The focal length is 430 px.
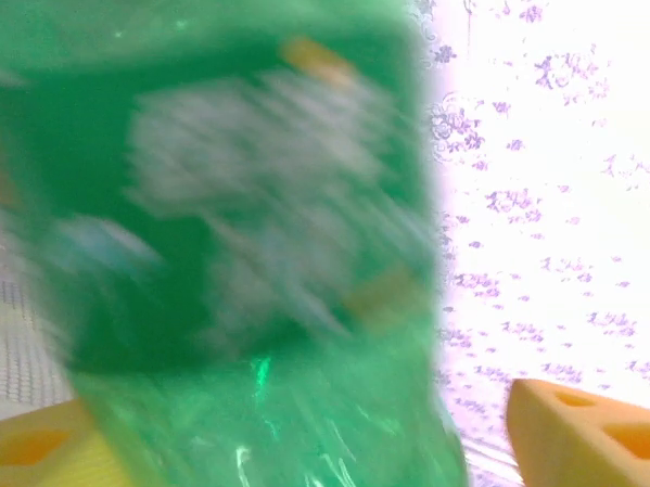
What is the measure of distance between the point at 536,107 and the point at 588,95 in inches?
1.22

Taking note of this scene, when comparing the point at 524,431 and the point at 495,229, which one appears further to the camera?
the point at 495,229

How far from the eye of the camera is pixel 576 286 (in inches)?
15.55

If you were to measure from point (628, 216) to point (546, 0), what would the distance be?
17.9cm

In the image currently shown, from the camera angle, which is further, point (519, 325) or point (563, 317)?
point (519, 325)

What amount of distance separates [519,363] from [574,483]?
50.6 cm

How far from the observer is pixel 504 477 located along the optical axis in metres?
0.72

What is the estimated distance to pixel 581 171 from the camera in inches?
12.24

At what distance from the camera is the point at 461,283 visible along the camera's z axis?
453mm

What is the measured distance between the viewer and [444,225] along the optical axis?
40.1cm

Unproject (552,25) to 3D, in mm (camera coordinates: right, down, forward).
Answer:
(136, -130, 251)

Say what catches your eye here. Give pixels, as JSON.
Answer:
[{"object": "green bottle", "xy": [246, 253]}]

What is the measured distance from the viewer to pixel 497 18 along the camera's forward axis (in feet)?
0.85

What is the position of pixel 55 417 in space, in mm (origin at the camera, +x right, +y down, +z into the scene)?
(-46, 30, 73)

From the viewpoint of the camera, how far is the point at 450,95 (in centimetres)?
30.6

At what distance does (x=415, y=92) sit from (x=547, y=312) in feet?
0.90

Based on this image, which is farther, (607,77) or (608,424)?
(607,77)

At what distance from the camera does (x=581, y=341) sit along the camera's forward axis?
450 millimetres
